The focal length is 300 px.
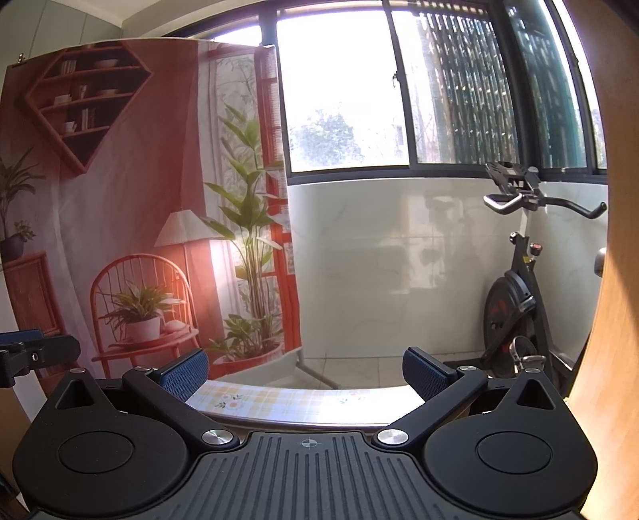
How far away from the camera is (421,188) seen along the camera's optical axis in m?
1.368

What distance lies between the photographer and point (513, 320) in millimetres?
996

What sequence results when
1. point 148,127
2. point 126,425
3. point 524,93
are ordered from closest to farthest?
point 126,425 < point 148,127 < point 524,93

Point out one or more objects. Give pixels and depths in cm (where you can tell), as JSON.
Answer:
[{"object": "window", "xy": [343, 91]}, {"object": "printed backdrop", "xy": [120, 200], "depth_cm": 88.8}, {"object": "exercise bike", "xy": [518, 287], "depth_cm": 99.4}]

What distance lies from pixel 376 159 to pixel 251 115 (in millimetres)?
726

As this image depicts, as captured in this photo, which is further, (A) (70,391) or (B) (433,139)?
(B) (433,139)

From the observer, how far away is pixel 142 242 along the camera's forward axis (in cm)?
96.5

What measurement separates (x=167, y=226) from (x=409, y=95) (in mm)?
1414

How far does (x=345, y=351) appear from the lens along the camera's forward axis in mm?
1663

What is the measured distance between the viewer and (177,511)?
0.035 metres

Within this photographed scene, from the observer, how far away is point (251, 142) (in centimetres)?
115.2

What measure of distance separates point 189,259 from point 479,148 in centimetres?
165.8

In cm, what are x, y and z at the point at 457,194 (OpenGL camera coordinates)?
(77.1, 43.2, -133.8)

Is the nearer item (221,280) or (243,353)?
(221,280)

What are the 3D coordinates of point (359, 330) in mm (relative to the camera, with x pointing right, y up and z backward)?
(294, -281, -1618)

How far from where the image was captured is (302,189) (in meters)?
1.470

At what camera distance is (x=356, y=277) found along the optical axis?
1546 millimetres

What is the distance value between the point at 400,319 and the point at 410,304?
0.334ft
